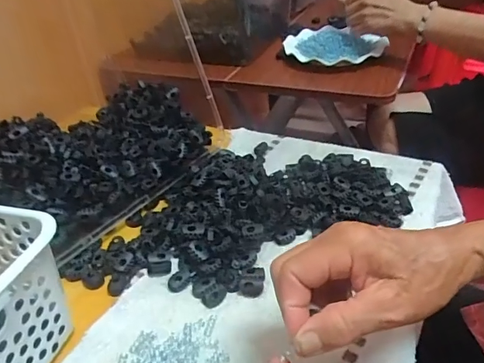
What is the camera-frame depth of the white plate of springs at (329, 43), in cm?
79.4
